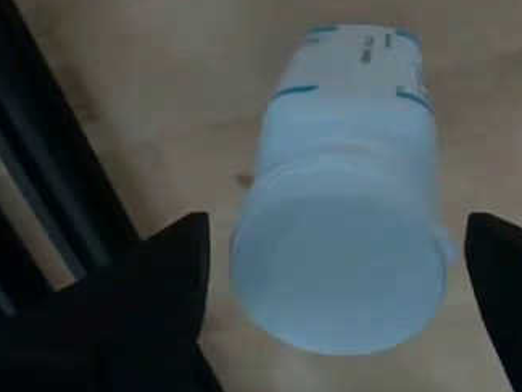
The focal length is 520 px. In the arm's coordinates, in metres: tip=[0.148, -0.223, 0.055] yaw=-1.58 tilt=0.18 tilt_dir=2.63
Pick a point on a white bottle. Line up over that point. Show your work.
White bottle: at (342, 208)
Where the gripper would land: (344, 238)
Error right in the picture ≈ -0.001 m
Error up in the picture ≈ 0.018 m
Picture right, in the arm's axes = (cos(yaw), sin(yaw)) = (cos(-1.58), sin(-1.58)) = (-0.009, -1.000)
Picture up, in the arm's axes = (-sin(yaw), cos(yaw)) = (1.000, -0.009)
Move = error right · picture right + error up · picture up = -0.001 · (-0.009, -1.000) + 0.018 · (1.000, -0.009) = (0.018, 0.001) m
Target = tip + move = (0.148, -0.223) + (0.018, 0.001) = (0.166, -0.222) m
Distance to move = √(0.018² + 0.001²) = 0.018 m
Lined up before moving (within 0.02 m)? 0.018 < 0.02, so yes
